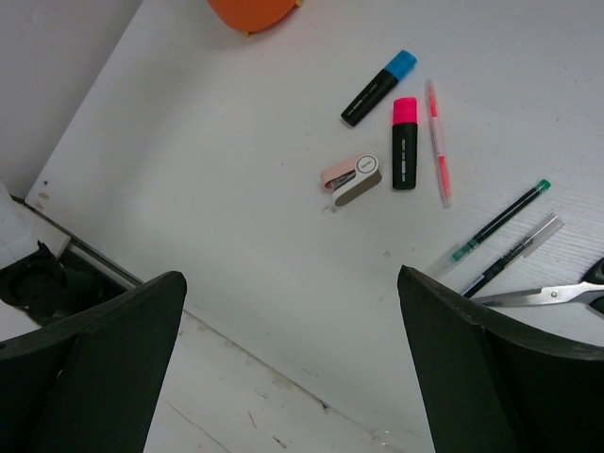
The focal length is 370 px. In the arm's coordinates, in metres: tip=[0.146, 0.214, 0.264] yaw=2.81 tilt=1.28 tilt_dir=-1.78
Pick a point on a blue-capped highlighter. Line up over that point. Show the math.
Blue-capped highlighter: pixel (401, 65)
Going straight down, the gripper lands at: (395, 334)
Error right in the picture ≈ 0.043 m
Error up in the picture ≈ 0.297 m
Picture right, in the arm's axes = (cos(yaw), sin(yaw)) = (cos(2.81), sin(2.81)) = (-0.946, 0.326)
Picture up, in the arm's axes = (-sin(yaw), cos(yaw)) = (-0.326, -0.946)
Move = error right · picture right + error up · picture up = 0.043 · (-0.946, 0.326) + 0.297 · (-0.326, -0.946) = (-0.138, -0.267) m
Target = tip + move = (0.146, 0.214) + (-0.138, -0.267) = (0.008, -0.053) m
Length of the move = √((-0.138)² + (-0.267)²) = 0.301 m
Already lined up (within 0.02 m)? 0.301 ≥ 0.02, so no
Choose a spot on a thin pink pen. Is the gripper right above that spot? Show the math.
Thin pink pen: pixel (432, 106)
Going straight down, the gripper lands at: (395, 334)
Error right in the picture ≈ 0.068 m
Error up in the picture ≈ 0.239 m
Picture right, in the arm's axes = (cos(yaw), sin(yaw)) = (cos(2.81), sin(2.81)) = (-0.946, 0.326)
Picture up, in the arm's axes = (-sin(yaw), cos(yaw)) = (-0.326, -0.946)
Move = error right · picture right + error up · picture up = 0.068 · (-0.946, 0.326) + 0.239 · (-0.326, -0.946) = (-0.142, -0.204) m
Target = tip + move = (0.146, 0.214) + (-0.142, -0.204) = (0.004, 0.010) m
Length of the move = √((-0.142)² + (-0.204)²) = 0.249 m
Lined up (within 0.02 m)? 0.249 ≥ 0.02, so no
